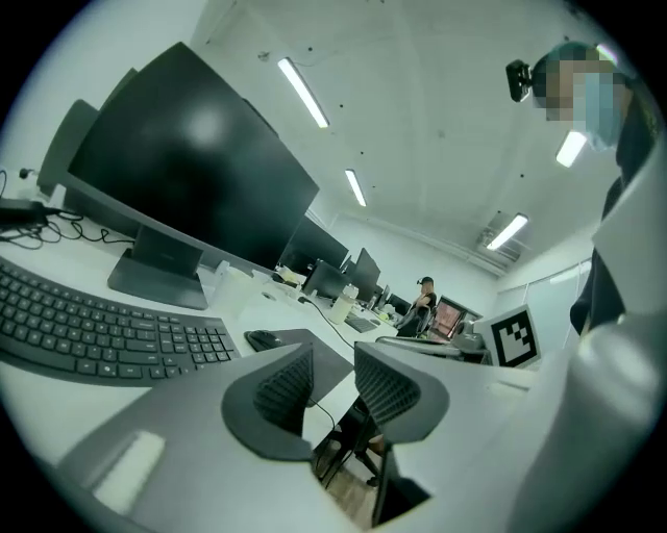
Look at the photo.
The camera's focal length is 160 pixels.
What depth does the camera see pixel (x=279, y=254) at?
Around 0.44 m.
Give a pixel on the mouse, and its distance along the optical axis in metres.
(x=263, y=340), 0.28 m
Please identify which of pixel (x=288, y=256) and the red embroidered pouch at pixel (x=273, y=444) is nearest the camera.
I can't tell, because I don't see any red embroidered pouch.
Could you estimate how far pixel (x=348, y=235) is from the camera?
Approximately 4.62 m.
